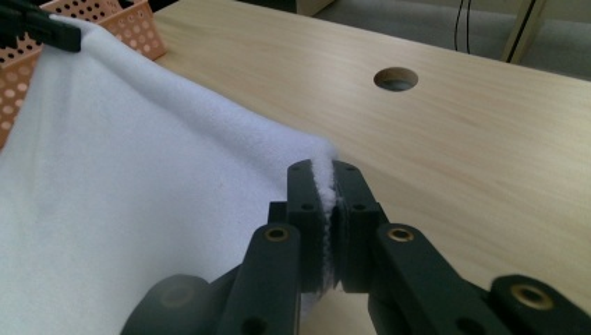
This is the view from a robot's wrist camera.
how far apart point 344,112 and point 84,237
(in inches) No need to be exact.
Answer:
About 10in.
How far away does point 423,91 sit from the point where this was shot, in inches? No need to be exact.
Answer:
Roughly 13in from the viewpoint.
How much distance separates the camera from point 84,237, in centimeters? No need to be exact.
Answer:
The camera is 22cm from point 84,237.
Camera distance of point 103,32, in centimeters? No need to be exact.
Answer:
The depth is 28cm.
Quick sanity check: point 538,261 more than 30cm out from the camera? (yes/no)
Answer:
no
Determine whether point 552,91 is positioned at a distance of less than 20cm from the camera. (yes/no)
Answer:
no
